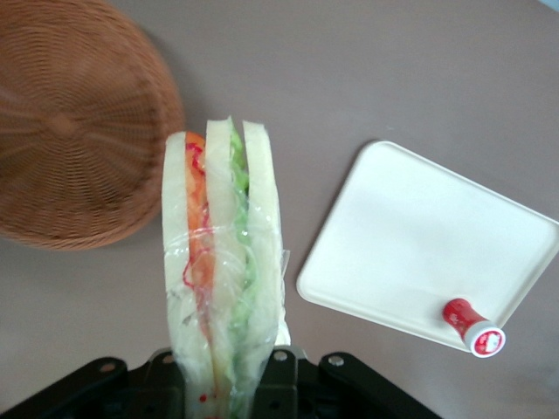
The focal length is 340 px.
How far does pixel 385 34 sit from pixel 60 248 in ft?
1.590

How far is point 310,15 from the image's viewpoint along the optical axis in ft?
1.347

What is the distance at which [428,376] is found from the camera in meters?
0.615

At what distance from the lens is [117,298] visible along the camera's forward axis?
50.1cm

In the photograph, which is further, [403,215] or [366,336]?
[366,336]

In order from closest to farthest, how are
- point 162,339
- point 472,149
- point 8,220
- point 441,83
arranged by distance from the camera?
point 8,220 < point 441,83 < point 472,149 < point 162,339

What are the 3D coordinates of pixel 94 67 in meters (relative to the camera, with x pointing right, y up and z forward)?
(-0.216, 0.169, 0.388)

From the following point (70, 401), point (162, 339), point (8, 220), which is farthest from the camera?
point (162, 339)

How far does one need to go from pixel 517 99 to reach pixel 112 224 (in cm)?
56.9

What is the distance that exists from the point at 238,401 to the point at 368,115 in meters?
0.422

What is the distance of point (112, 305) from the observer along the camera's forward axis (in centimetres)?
50.3

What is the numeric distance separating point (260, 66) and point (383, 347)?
0.489 metres

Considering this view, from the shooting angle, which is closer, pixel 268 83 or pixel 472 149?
pixel 268 83

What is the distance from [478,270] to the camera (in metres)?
0.553

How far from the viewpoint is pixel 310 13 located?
1.345 ft

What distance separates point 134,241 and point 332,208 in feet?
0.938

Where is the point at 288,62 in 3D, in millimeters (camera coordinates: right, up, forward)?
(8, 191, 425)

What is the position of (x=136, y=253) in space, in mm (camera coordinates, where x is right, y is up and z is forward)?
(-207, -57, 482)

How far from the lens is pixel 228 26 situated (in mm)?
404

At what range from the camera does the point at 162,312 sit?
51.6 cm

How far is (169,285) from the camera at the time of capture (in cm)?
11.2

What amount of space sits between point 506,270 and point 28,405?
645 mm

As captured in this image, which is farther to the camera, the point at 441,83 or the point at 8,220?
the point at 441,83
